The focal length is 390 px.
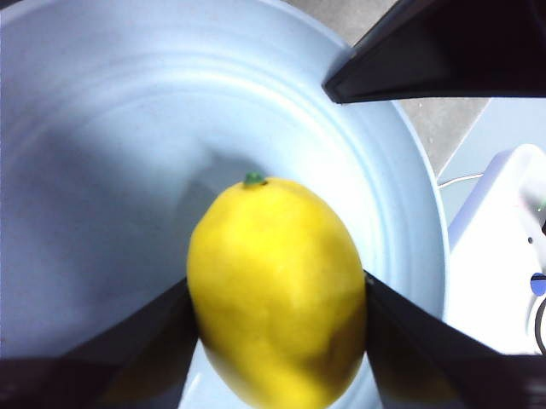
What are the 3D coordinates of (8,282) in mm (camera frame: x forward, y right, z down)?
(132, -92, 26)

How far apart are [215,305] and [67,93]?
92 millimetres

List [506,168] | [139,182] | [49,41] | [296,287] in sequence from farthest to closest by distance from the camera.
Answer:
1. [506,168]
2. [139,182]
3. [49,41]
4. [296,287]

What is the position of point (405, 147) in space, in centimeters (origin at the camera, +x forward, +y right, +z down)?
(16.1, 5.2, -2.4)

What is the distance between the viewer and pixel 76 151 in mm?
143

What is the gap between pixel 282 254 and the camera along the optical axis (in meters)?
0.098

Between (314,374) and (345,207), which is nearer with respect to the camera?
(314,374)

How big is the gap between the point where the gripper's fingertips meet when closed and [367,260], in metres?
0.062

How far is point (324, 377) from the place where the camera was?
10.2cm

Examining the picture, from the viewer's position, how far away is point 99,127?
145 millimetres

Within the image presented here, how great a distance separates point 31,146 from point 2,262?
4.0cm

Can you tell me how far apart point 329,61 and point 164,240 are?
0.094 m

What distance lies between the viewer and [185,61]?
14.7 centimetres

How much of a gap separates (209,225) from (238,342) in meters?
0.033

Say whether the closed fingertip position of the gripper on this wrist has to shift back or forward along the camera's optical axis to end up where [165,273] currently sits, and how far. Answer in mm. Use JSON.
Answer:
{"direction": "forward", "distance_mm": 22}

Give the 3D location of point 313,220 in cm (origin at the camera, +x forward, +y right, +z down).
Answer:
(10.6, 0.9, 0.4)

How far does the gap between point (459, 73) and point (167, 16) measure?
0.096 m

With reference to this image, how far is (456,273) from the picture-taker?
31.3 centimetres

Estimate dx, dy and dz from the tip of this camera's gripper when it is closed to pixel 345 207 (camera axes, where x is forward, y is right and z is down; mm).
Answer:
(45, 30, -26)

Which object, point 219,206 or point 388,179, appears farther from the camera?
point 388,179

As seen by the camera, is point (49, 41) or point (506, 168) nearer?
point (49, 41)

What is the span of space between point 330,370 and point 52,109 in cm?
12.4

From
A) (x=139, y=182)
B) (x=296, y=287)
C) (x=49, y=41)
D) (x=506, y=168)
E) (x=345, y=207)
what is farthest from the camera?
(x=506, y=168)

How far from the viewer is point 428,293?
0.549 feet

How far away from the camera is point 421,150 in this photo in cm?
15.8

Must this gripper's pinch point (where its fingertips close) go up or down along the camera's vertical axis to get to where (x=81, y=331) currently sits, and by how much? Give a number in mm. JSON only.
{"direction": "down", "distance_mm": 19}

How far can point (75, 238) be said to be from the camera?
0.143 metres
